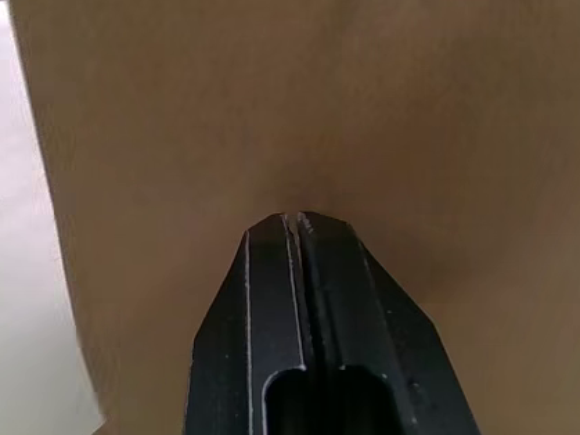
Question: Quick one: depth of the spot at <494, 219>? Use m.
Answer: Roughly 0.096 metres from the viewpoint.

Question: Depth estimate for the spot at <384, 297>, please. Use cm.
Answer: Approximately 7.3 centimetres.

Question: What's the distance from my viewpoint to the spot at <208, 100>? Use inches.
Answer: 3.4 inches.

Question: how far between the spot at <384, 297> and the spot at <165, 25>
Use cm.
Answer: 5.0 centimetres

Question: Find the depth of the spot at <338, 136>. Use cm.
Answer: About 9.0 centimetres.

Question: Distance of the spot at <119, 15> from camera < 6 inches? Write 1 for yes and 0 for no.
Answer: 1

